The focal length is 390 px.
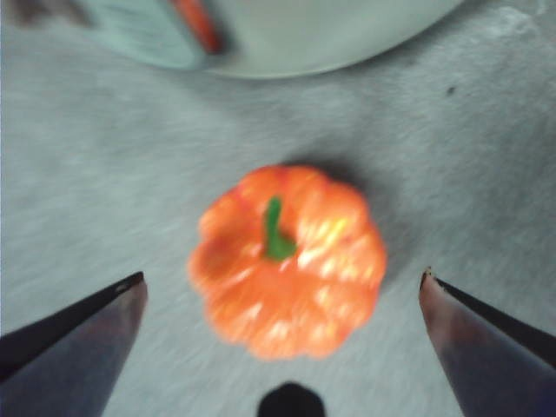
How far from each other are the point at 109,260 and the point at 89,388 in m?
0.119

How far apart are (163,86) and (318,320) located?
0.145m

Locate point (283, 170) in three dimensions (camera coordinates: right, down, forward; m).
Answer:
(-0.001, -0.015, 0.163)

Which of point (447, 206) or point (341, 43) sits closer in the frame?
point (341, 43)

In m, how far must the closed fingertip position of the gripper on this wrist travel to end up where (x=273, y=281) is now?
0.017

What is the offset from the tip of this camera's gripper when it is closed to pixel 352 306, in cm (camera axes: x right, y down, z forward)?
(2.6, 1.2, 1.6)

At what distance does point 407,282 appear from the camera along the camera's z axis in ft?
0.643

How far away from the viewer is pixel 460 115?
196mm

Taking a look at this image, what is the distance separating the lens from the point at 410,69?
19.9 cm

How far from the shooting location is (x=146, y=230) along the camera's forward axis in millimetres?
207

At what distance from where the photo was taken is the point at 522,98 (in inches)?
7.64

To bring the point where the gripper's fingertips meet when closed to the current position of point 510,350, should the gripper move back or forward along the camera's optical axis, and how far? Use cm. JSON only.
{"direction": "back", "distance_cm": 4.4}

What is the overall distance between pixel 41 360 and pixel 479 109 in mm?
203

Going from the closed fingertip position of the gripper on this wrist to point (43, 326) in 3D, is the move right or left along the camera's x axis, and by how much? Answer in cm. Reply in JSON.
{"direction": "left", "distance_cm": 5.5}

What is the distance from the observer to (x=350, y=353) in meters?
0.197

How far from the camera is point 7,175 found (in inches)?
8.41

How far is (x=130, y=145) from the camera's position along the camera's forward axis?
0.209 metres

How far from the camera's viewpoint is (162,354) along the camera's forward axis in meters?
0.204

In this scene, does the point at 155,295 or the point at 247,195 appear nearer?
the point at 247,195

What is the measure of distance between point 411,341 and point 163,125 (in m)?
0.168

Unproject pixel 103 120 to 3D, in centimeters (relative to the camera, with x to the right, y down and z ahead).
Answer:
(-9.7, -4.7, 21.0)

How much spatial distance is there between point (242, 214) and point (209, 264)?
0.94 inches

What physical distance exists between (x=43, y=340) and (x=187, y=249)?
0.120 m

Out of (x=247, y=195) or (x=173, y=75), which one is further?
(x=173, y=75)

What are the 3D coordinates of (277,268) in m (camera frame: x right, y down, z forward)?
(-0.003, 0.023, 0.151)
